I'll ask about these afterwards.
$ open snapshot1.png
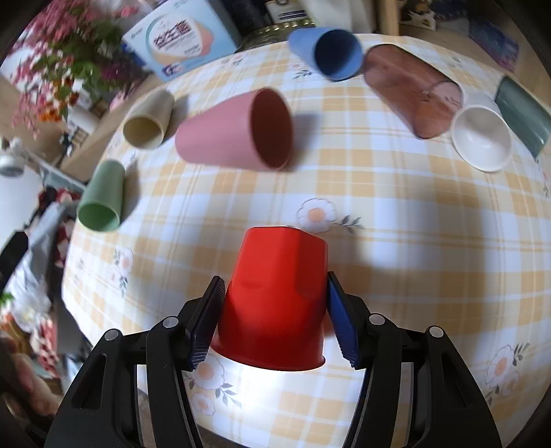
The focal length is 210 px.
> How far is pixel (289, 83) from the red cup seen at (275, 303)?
About 10.4 inches
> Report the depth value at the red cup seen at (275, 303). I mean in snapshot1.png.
About 3.4 inches
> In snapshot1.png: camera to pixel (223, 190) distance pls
About 8.0 inches
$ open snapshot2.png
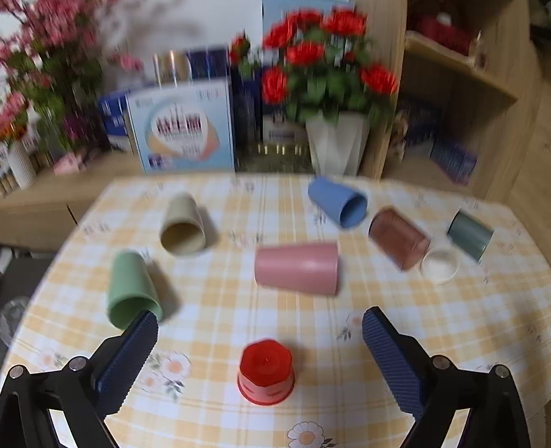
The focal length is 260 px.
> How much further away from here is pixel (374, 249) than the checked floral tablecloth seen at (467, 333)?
About 5.2 inches
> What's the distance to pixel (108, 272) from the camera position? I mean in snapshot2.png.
About 13.7 inches
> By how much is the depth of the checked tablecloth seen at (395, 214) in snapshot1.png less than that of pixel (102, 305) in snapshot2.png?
6.1 inches
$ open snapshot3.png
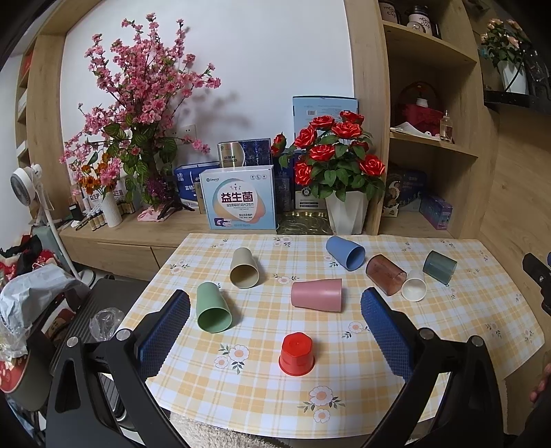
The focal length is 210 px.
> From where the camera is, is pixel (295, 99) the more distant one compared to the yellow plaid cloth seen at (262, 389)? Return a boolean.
True
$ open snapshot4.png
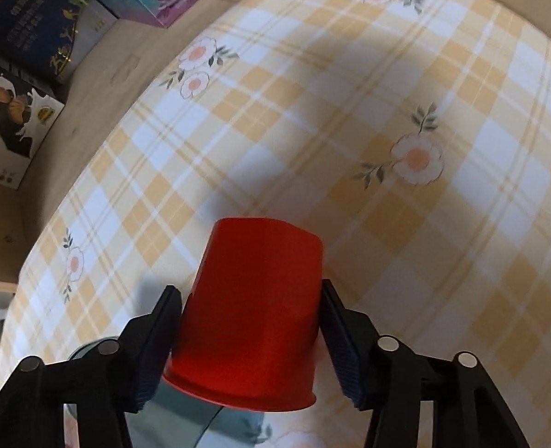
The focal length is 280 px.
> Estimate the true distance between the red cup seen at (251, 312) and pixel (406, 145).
About 4.3 inches
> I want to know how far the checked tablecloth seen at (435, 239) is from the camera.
About 4.6 inches
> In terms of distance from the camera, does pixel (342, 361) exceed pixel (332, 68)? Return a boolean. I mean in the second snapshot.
False
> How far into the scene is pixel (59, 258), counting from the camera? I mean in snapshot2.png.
About 14.1 inches
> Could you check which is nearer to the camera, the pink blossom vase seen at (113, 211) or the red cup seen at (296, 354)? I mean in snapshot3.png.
The red cup
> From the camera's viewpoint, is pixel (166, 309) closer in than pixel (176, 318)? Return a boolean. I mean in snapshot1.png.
False
